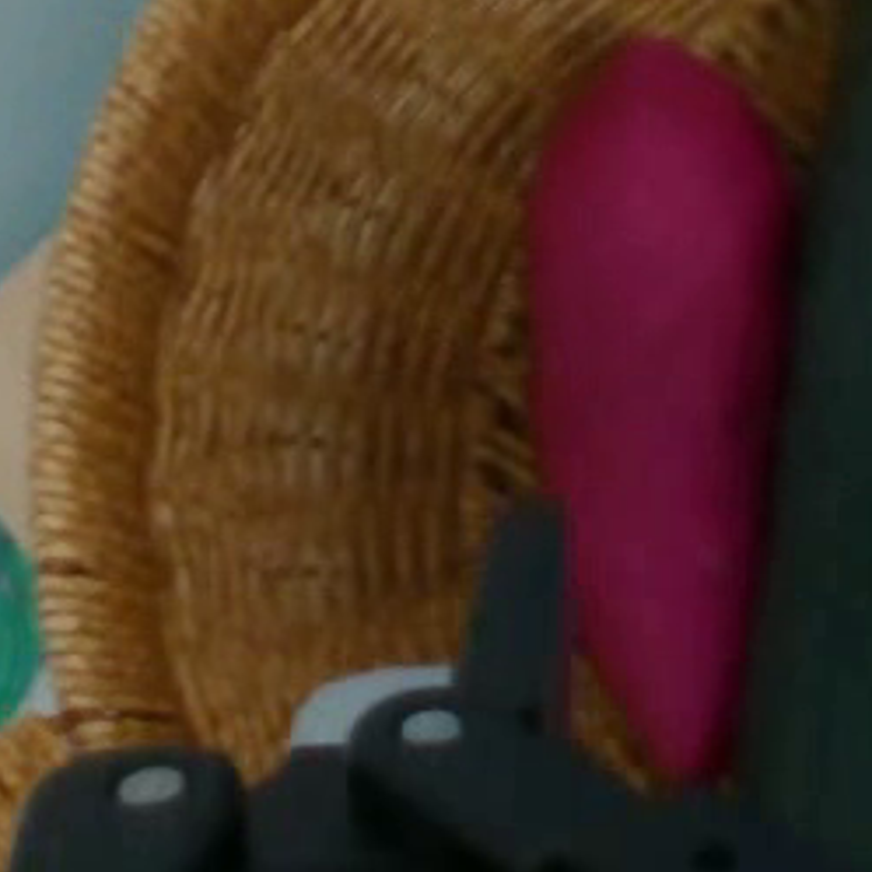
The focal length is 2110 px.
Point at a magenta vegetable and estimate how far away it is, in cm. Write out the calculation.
Position in the image: (663, 180)
Edge pixels: (627, 711), (673, 47)
Size in pixels = √((673 - 627)² + (711 - 47)²) = 666 px
Physical size ≈ 10.4 cm
Distance = focal length × physical size / size in pixels = 2110 × 10.4 / 666 = 32.9 cm
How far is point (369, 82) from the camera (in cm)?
35.1
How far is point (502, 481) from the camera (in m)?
0.367
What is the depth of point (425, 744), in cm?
13.3
